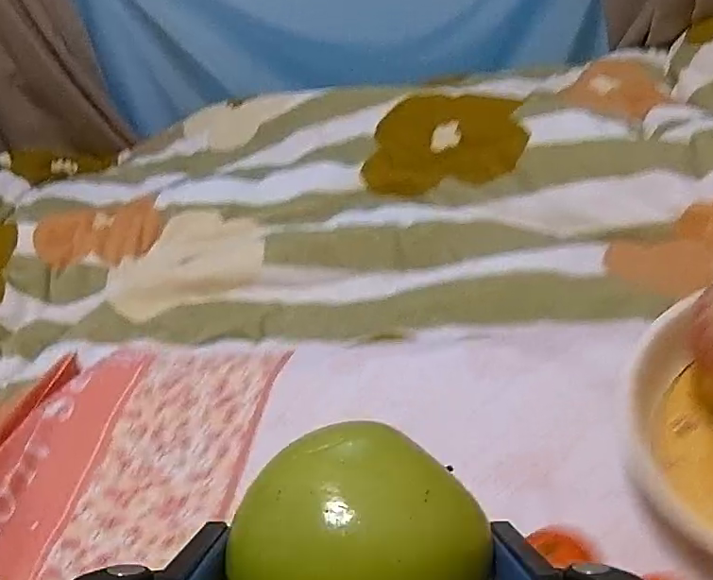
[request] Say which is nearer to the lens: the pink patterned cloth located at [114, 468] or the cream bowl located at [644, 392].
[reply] The cream bowl.
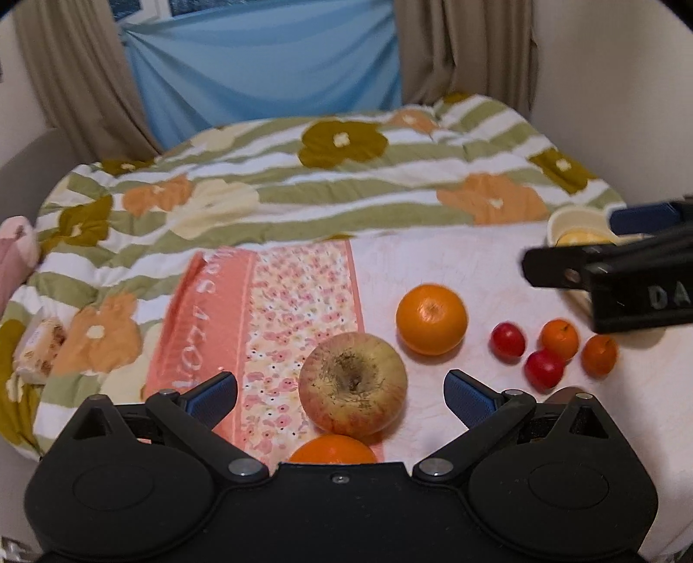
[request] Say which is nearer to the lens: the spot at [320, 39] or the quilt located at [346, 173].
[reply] The quilt located at [346, 173].
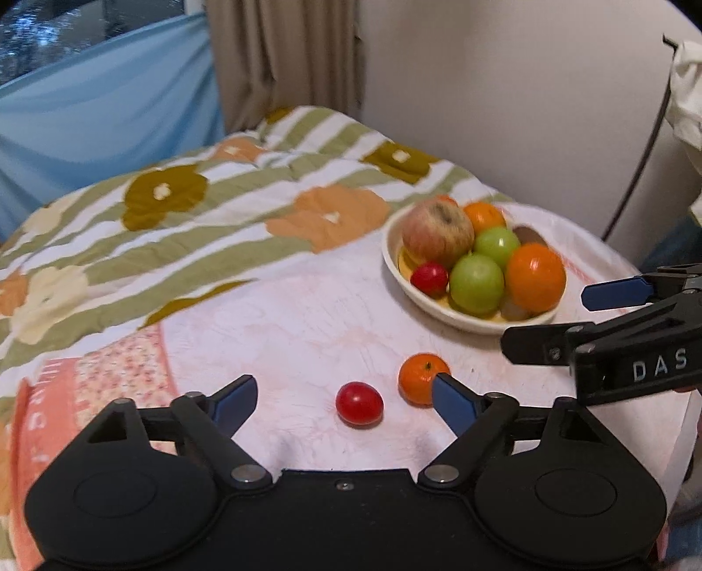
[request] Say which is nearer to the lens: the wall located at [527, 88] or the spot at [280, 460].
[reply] The spot at [280, 460].
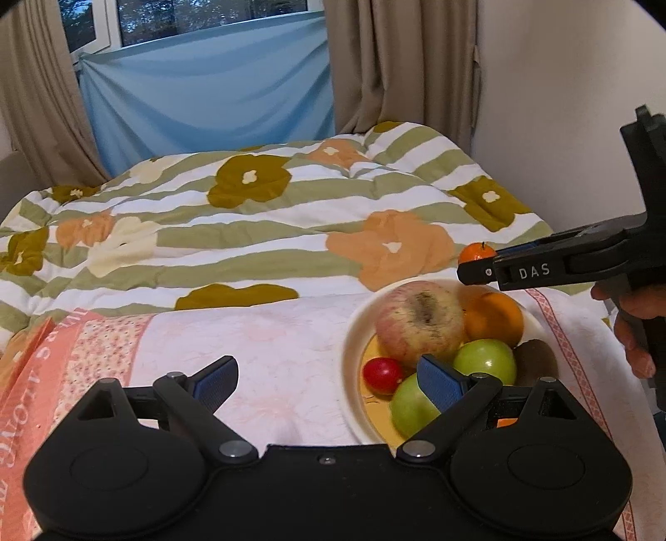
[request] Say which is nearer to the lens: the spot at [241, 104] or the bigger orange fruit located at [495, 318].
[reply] The bigger orange fruit located at [495, 318].
